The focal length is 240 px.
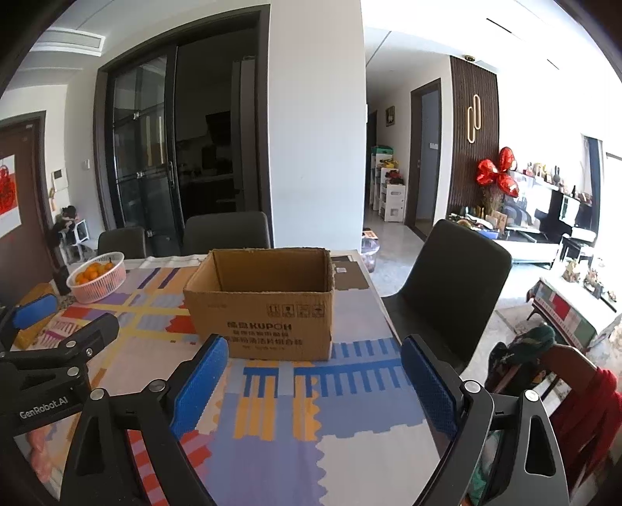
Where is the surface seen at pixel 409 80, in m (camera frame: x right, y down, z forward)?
(1.381, -2.720, 2.474)

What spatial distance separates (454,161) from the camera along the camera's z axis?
6.568 ft

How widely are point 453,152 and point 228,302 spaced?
2564 mm

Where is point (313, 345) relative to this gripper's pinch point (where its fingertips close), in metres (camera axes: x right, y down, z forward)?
(-0.003, 0.089, 0.247)

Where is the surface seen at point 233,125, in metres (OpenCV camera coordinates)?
(-0.587, -1.039, 1.448)

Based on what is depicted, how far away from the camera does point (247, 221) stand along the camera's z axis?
2.965 feet

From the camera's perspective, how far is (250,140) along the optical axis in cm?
141.9

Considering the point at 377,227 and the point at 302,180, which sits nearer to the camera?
the point at 302,180

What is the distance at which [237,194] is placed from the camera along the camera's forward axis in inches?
66.91

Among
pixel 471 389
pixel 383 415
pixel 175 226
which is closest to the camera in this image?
pixel 471 389

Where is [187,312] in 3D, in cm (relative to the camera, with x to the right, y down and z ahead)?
(-30.5, 10.7, 51.2)

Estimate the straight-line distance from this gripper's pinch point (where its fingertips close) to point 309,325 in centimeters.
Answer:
22.9

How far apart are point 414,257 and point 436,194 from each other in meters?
0.80

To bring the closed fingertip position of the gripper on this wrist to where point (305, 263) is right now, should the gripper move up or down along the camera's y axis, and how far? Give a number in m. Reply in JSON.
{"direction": "up", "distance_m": 0.046}

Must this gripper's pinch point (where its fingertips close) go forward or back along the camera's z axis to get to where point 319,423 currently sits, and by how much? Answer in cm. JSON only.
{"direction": "forward", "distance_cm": 16.2}

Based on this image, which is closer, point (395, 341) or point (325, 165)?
point (395, 341)

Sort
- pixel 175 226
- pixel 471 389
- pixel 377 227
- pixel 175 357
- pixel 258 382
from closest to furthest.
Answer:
pixel 471 389
pixel 258 382
pixel 175 357
pixel 175 226
pixel 377 227

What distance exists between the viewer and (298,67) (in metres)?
1.07

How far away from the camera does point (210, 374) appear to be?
0.09 m

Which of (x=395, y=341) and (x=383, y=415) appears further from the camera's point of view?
(x=395, y=341)

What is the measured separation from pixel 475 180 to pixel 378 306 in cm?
245.5

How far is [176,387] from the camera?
0.07 m

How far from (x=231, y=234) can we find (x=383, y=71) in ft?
10.82

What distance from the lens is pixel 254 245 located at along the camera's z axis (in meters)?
0.91

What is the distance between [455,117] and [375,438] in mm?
2677

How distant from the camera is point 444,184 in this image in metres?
2.23

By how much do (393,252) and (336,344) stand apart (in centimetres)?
237.4
